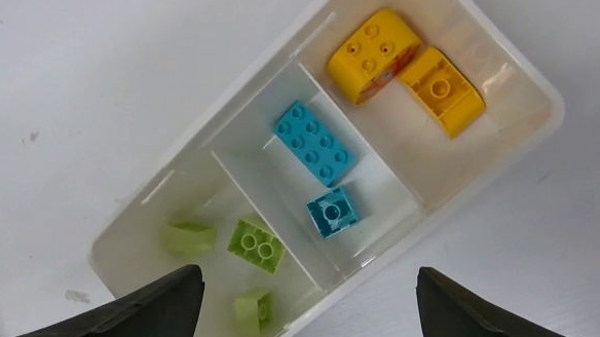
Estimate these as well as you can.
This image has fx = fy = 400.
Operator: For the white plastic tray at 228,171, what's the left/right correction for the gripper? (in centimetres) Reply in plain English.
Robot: Relative to the jaws, the side-to-side position of the white plastic tray at 228,171 is 6.2 centimetres left.
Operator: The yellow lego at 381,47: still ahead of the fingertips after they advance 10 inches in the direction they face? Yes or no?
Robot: no
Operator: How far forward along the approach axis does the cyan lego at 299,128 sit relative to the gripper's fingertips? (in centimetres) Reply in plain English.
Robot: For the fingertips to be even with the cyan lego at 299,128, the arm must advance 17.3 centimetres.
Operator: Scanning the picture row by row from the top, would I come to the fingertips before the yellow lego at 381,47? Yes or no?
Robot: No.
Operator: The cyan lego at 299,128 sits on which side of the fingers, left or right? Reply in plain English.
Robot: With the gripper as reference, the cyan lego at 299,128 sits to the left.
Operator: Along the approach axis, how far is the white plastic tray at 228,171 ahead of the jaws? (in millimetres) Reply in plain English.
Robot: The fingertips would draw level with the white plastic tray at 228,171 after a forward move of 130 millimetres.
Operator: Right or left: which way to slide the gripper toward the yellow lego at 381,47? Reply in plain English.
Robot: To reach the yellow lego at 381,47, the hand has to go right.
